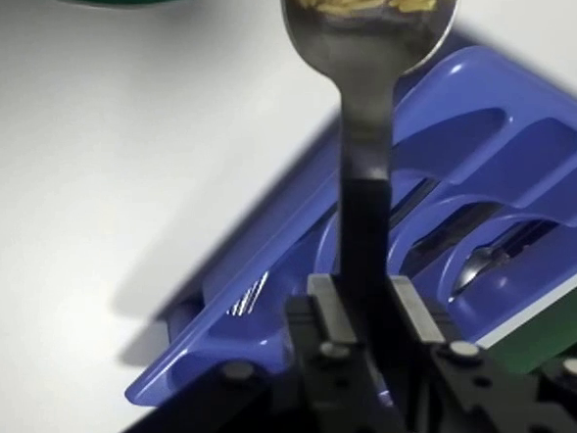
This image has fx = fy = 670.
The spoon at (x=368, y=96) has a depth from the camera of 16.0 centimetres.
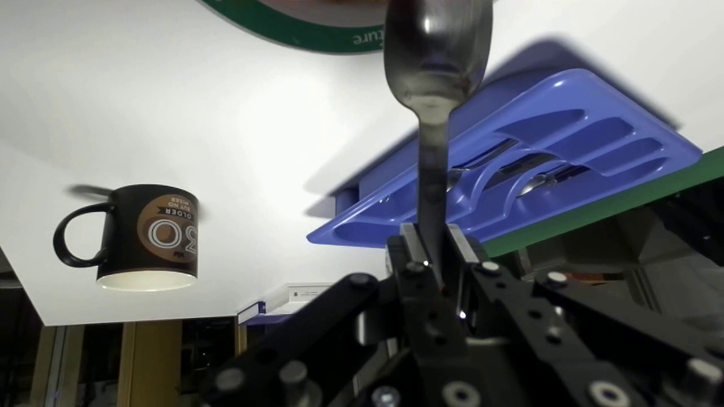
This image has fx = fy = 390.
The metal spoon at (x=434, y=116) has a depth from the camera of 15.1 centimetres.
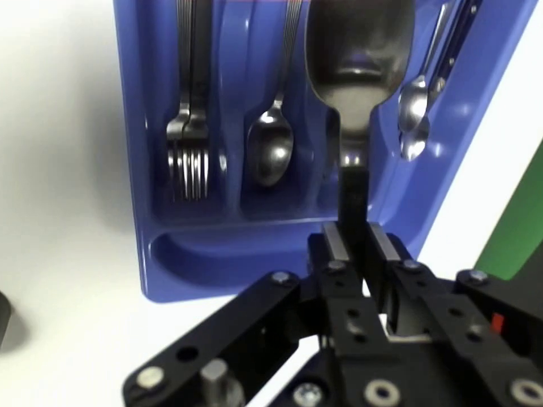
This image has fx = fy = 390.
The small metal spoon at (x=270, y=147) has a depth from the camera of 31.4 centimetres.
